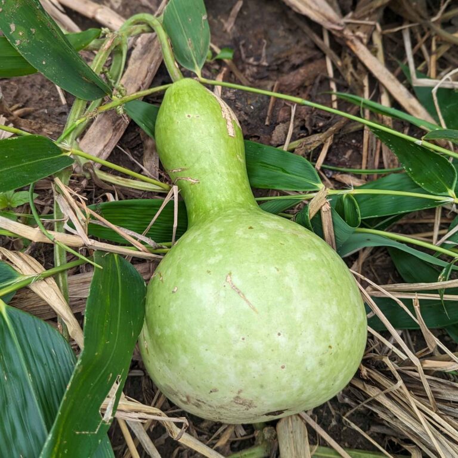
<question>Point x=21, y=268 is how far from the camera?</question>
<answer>About 21.8 inches</answer>
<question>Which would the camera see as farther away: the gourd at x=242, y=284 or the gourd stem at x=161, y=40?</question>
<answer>The gourd stem</answer>
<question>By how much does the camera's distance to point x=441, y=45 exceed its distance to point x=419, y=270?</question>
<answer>About 4.4 inches</answer>
